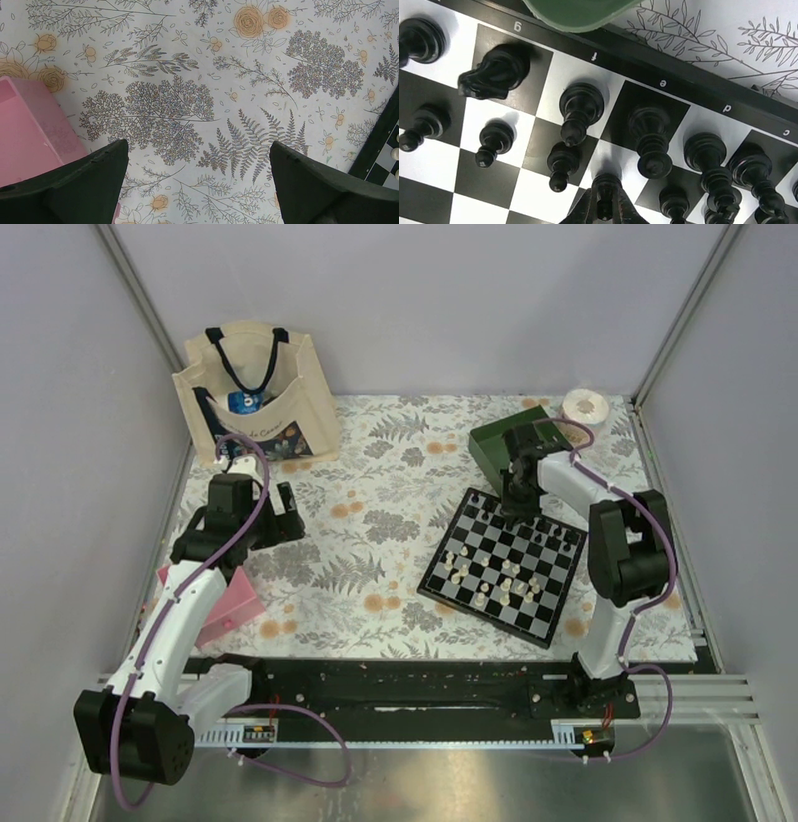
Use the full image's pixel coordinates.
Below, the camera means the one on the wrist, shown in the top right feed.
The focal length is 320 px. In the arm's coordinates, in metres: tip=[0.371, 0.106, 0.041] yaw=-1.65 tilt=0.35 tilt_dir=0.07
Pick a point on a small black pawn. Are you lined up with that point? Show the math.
Small black pawn: pixel (605, 183)
Where the gripper would land: (604, 195)
Offset right in the image ≈ 0.001 m
Offset up in the image ≈ 0.003 m
Image right, in the arm's axes = (cos(yaw), sin(yaw)) = (cos(-1.65), sin(-1.65)) = (-0.079, -0.997)
Image up, in the arm's axes = (-sin(yaw), cos(yaw)) = (0.997, -0.079)
Move = offset right × image right + offset up × image up = 0.001 × (-0.079, -0.997) + 0.003 × (0.997, -0.079) = (0.003, -0.001) m
New position = tip + move = (0.371, 0.106) + (0.003, -0.001) = (0.374, 0.105) m
Length of the move = √(0.003² + (-0.001)²) = 0.003 m
Lined up (within 0.02 m)? 0.003 < 0.02, so yes
